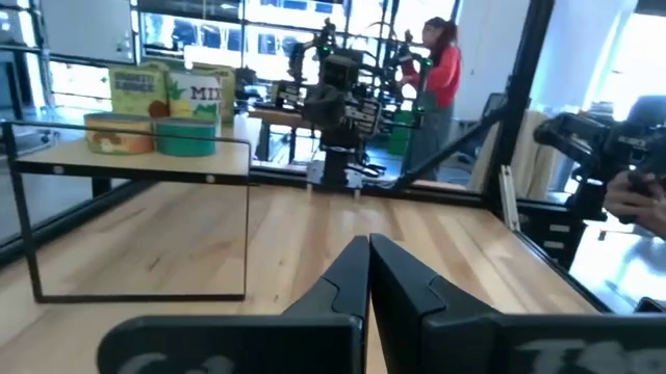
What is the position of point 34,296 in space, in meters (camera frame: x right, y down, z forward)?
(-0.301, 0.106, 0.333)

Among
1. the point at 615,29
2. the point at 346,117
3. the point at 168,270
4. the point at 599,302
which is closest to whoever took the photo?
the point at 168,270

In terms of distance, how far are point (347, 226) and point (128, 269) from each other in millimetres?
332

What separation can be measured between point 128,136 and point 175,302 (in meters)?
0.181

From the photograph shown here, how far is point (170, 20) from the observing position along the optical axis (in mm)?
3580

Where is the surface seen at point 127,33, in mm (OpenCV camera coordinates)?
(-2268, -1706, 3624)

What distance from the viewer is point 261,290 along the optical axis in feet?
1.310

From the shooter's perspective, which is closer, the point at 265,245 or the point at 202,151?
the point at 202,151

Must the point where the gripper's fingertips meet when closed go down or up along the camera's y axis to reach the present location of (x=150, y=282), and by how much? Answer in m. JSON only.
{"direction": "down", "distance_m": 0.087}

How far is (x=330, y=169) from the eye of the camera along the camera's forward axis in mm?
757

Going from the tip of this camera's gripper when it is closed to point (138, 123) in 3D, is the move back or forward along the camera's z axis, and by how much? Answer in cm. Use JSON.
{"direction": "forward", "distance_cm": 24.0}

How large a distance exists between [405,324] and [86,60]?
4.744 metres

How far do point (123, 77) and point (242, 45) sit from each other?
367.3 centimetres

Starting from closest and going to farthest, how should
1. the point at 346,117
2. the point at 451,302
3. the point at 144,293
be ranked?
the point at 451,302
the point at 144,293
the point at 346,117

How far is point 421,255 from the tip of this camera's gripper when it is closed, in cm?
44.5

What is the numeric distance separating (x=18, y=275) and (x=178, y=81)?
10.96 inches

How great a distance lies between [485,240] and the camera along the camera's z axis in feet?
1.999

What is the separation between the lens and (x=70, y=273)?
38.3 centimetres

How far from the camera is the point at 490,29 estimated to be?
11.844 ft

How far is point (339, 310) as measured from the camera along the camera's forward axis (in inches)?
2.38

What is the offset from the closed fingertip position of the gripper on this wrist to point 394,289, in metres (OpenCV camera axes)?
(0.003, 0.003, -0.034)

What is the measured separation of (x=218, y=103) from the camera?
429mm

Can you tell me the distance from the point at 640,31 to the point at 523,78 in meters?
4.268

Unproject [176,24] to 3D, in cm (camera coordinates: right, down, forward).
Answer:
(-171.9, -178.9, 359.4)

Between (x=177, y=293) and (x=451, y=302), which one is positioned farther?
(x=177, y=293)

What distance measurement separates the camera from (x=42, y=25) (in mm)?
3489
